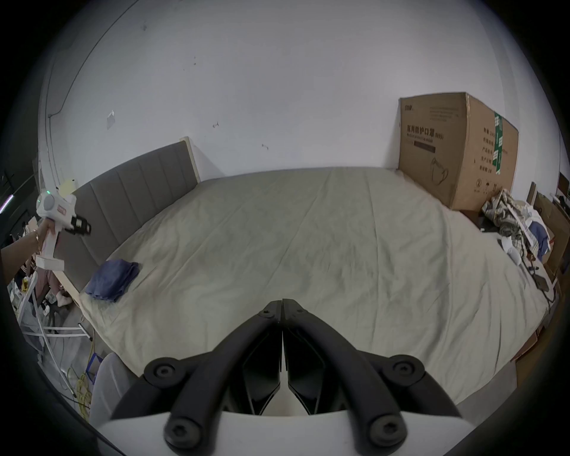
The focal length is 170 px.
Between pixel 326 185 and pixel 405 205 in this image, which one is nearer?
pixel 405 205

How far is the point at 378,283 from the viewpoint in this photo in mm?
300

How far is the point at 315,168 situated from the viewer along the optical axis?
104.2 centimetres

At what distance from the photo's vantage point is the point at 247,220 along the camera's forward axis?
0.57m

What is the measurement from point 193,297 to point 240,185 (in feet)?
2.38

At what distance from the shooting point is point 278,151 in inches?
41.60

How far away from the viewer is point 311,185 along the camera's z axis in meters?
0.77

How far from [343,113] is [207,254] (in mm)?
1057

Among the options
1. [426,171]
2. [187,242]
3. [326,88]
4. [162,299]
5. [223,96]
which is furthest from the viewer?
[223,96]

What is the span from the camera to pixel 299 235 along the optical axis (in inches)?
18.28

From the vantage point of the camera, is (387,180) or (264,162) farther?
(264,162)

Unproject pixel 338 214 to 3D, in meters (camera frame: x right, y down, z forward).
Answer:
(0.174, -0.045, 0.534)

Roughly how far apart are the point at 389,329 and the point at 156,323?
0.46 m

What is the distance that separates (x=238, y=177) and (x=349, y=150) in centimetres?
76.7

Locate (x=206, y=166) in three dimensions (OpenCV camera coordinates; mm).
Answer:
(-621, -485, 1180)

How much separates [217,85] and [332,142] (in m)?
0.88

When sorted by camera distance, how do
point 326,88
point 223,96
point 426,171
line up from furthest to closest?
point 223,96 > point 326,88 > point 426,171

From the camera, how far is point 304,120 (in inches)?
36.04

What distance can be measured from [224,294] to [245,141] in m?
1.04

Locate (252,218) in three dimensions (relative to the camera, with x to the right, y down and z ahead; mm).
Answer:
(-113, -34, 576)

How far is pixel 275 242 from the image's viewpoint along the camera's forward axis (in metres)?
0.45

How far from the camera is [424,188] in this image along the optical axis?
2.171ft
